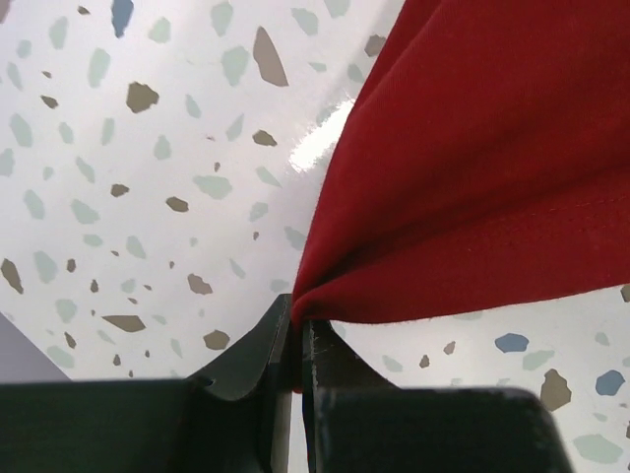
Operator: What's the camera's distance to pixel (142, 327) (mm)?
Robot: 255 mm
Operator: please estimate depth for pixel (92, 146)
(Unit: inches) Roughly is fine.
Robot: 9 in
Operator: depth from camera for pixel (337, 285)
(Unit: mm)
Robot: 157 mm
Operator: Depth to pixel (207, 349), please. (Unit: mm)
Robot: 248 mm
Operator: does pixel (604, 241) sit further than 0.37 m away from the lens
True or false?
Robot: False
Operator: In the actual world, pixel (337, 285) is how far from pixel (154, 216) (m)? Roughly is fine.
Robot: 0.13 m
